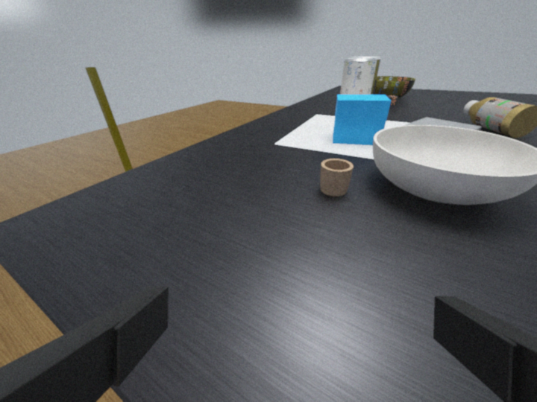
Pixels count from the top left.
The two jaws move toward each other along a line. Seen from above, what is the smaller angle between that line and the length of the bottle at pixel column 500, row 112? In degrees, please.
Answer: 84
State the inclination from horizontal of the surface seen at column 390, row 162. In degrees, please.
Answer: 84
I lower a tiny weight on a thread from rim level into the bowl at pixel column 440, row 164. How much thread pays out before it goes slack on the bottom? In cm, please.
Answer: 4.7
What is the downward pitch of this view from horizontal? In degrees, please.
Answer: 33
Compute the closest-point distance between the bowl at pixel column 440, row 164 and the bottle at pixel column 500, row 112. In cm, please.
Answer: 18.8
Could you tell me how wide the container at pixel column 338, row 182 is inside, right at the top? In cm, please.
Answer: 2.8
